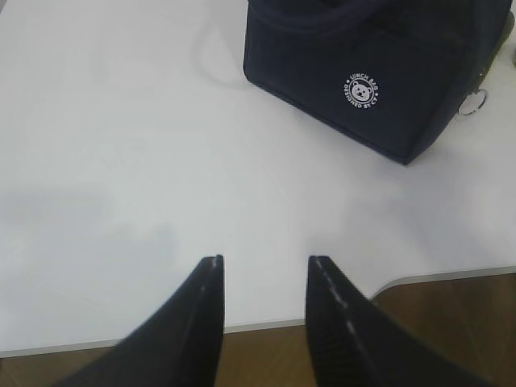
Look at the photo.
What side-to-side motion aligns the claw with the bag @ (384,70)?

9.2 centimeters right

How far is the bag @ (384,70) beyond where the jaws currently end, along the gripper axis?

21.6 centimeters

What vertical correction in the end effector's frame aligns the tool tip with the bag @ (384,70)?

4.6 centimeters up

